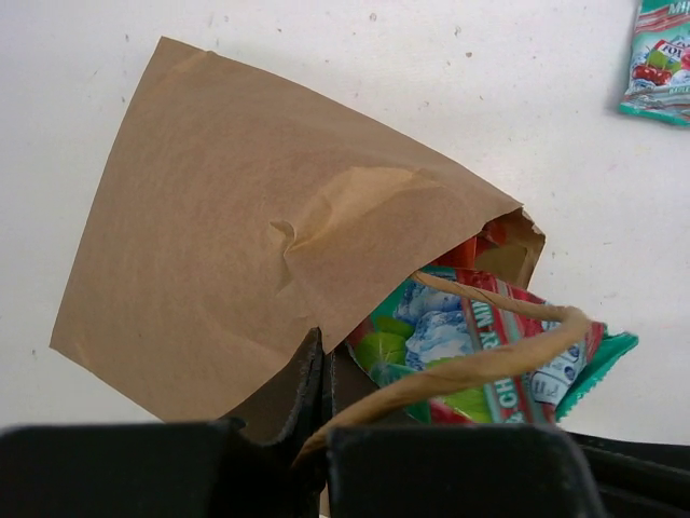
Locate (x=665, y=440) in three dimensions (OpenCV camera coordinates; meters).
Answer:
(0.355, 0.202, 0.470)

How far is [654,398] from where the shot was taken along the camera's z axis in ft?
1.537

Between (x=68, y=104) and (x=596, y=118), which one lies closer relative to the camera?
(x=68, y=104)

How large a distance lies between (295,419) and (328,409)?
0.033 ft

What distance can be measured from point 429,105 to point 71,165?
0.372 metres

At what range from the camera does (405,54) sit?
1.439 feet

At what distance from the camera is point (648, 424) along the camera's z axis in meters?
0.469

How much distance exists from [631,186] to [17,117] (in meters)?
0.647

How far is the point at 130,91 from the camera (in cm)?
42.2

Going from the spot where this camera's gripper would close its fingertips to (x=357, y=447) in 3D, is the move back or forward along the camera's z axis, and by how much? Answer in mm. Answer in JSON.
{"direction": "back", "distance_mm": 116}

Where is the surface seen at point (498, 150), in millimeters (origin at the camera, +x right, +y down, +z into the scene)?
(157, -120, 448)

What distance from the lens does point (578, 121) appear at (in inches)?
17.82

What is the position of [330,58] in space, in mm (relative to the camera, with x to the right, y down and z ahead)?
(-22, -211, 434)

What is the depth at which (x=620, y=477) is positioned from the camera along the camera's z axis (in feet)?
0.349

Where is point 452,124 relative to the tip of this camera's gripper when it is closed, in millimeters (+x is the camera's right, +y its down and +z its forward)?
(114, -170, 296)

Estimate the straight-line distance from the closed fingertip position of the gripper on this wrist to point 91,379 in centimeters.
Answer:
39.5

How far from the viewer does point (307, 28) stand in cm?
43.1

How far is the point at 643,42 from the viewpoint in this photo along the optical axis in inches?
17.15

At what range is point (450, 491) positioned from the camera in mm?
31

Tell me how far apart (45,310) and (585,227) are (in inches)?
22.70

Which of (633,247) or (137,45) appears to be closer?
(137,45)

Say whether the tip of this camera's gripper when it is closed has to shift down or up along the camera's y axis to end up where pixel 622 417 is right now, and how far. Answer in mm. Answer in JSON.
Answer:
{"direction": "down", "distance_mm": 149}

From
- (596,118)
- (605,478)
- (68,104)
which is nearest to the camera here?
(605,478)

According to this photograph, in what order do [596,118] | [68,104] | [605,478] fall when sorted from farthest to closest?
[596,118], [68,104], [605,478]

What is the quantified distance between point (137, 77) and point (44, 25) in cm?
10.0

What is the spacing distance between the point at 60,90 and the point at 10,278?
19.7 cm
